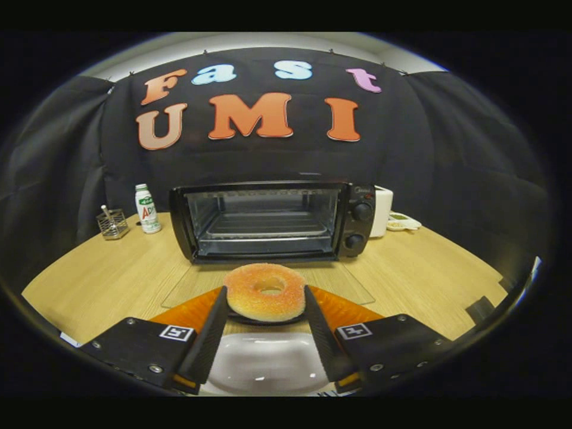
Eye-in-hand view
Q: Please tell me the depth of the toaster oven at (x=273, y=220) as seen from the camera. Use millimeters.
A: Roughly 455 mm
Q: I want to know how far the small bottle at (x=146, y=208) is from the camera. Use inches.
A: Roughly 20 in
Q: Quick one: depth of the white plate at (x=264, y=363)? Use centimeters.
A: Roughly 16 cm
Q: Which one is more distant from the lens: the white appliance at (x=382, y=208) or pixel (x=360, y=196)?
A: The white appliance at (x=382, y=208)
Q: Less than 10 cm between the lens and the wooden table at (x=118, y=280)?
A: Nope
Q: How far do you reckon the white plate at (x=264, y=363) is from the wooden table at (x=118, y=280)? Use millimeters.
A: Roughly 348 mm
